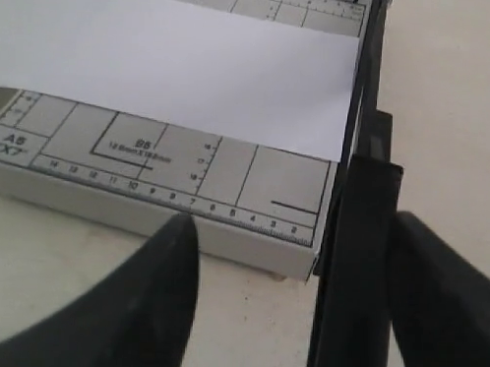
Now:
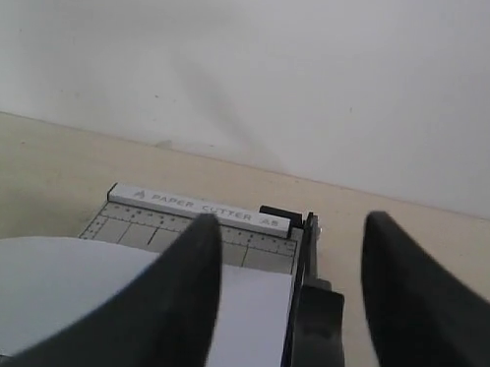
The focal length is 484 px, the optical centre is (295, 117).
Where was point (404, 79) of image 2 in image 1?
out of view
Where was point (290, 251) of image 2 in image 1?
[358, 15]
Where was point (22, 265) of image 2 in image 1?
[56, 10]
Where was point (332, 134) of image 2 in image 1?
out of view
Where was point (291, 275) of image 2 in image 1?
[358, 38]
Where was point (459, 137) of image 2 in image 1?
out of view
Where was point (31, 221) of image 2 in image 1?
out of view
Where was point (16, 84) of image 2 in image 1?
out of view
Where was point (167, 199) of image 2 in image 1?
out of view
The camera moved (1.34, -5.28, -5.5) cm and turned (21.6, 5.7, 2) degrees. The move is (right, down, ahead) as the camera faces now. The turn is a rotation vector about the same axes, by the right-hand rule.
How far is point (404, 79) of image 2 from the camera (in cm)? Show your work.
Match in image 1: out of view, so can't triangulate
Depth ≈ 50.1 cm
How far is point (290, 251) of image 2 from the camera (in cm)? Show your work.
Match in image 1: (358, 15)
Lens distortion: small
Without the rotation = (358, 15) rotated by (-21.6, -5.7, -2) degrees = (308, 199)
Parallax in y = 199 - 251 = -52 px
Pixels from centre = 199 - 117 = 82 px
Depth = (focal length · move down - pixels from centre · move ahead) / parallax = (484 · (-5.28) - 82 · (-5.5)) / (-52) = (-2555.52 - (-451)) / (-52) = -2104.52 / (-52) = 40.5 cm
